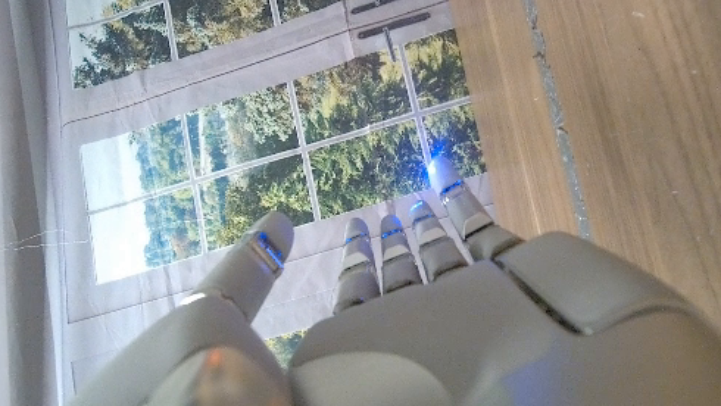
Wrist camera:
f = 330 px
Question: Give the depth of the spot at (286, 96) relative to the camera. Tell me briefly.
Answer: Looks like 57.8 cm.

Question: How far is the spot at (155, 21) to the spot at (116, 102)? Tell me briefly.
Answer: Estimated: 15.3 cm.

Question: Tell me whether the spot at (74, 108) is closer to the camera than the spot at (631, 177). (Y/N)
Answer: N

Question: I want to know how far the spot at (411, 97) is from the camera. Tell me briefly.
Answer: Estimated at 53.9 cm.

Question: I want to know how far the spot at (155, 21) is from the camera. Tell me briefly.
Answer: I'd estimate 64.6 cm.

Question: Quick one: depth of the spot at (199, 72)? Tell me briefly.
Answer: Maybe 61.4 cm.

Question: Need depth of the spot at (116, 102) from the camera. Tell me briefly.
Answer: 63.6 cm or so.

